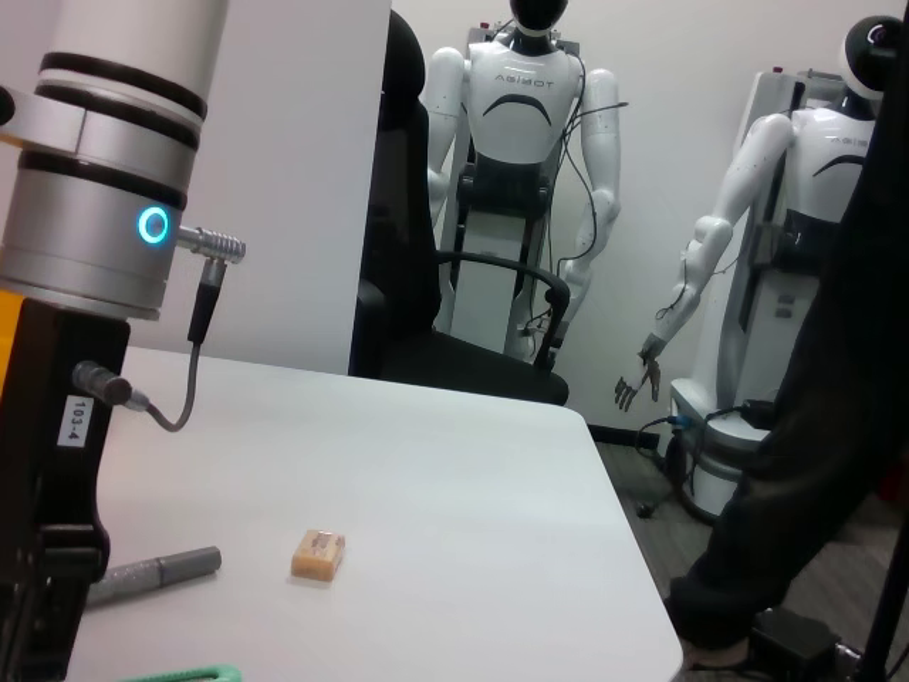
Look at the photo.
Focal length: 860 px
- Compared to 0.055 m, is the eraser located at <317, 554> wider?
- no
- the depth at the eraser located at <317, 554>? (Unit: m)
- 0.459 m
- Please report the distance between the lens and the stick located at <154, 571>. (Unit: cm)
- 42.5 cm
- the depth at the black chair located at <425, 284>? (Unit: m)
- 2.070 m
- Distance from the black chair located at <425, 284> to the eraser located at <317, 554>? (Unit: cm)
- 163.1 cm
